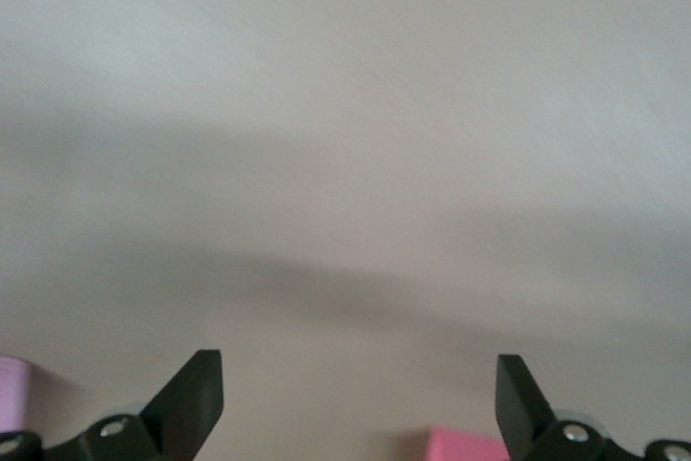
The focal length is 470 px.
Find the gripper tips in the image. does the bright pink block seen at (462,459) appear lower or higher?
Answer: lower
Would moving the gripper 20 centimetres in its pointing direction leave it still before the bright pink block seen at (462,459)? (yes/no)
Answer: no
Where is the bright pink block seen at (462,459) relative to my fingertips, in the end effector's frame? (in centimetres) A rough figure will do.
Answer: 5 centimetres to the right, 8 centimetres down and 8 centimetres forward
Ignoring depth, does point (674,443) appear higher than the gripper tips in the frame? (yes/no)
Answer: no
